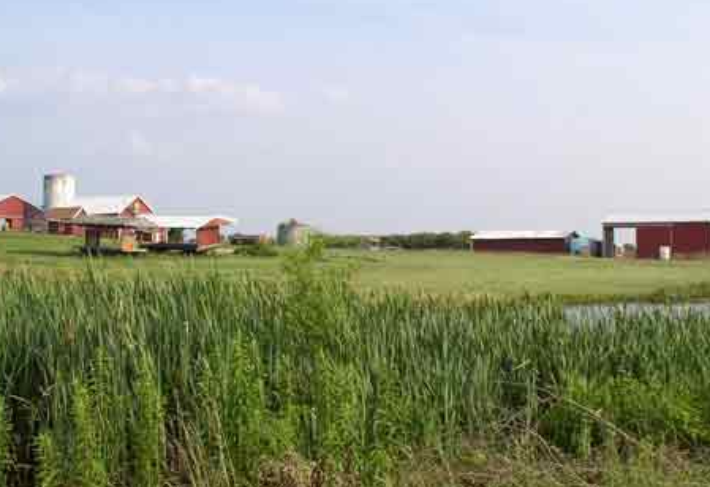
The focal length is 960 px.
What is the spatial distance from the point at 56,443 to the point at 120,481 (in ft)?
1.65

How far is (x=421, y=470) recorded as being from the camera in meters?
6.35

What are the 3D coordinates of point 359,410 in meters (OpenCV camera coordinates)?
(0.04, 1.23, 7.07)

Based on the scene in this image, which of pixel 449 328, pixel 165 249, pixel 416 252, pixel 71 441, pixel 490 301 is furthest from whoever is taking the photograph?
pixel 416 252

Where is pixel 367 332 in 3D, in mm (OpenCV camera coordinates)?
(108, 760, 8164)

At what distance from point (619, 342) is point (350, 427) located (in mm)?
4791

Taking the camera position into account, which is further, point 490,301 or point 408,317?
point 490,301

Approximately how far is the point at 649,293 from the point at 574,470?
27985 millimetres

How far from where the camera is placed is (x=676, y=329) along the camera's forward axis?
1066 centimetres

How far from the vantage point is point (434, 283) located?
34.4m

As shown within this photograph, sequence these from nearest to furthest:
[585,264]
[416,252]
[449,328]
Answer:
1. [449,328]
2. [585,264]
3. [416,252]

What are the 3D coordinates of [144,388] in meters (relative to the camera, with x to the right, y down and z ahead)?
(-1.37, 0.94, 6.26)

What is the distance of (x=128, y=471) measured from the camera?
6871mm

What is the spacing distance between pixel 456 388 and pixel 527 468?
2011mm

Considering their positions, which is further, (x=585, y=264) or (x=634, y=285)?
(x=585, y=264)

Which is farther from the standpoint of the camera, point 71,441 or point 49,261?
point 49,261

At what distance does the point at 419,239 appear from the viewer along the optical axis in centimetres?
7435

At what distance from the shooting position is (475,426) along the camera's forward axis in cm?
795

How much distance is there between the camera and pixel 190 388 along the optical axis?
24.2 feet

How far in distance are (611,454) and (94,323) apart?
4.01m

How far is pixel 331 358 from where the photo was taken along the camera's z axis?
7.30 meters

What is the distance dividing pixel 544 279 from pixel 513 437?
109 ft

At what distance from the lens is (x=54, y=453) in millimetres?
5972
